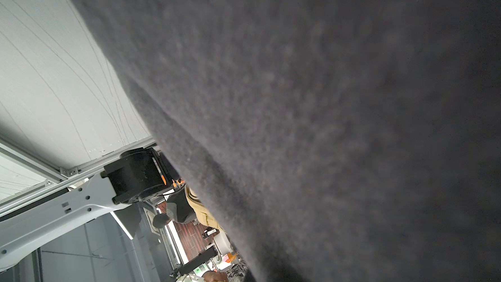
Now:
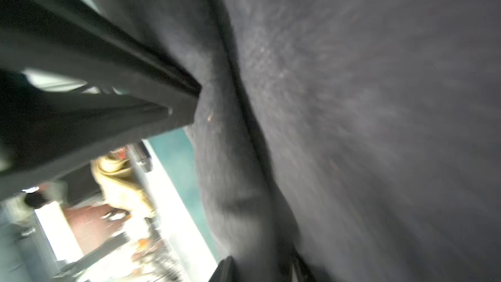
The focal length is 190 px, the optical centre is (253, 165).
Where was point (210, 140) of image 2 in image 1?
moved
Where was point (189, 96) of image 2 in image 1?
moved
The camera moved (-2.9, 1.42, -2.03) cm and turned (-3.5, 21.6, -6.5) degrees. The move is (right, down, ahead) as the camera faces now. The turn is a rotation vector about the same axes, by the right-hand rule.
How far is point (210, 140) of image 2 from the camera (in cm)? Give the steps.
Same point in image 1: it moved, so can't triangulate
Estimated depth ≈ 8.0 cm
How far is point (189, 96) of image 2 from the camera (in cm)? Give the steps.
Same point in image 1: it moved, so can't triangulate
Estimated depth ≈ 7.2 cm
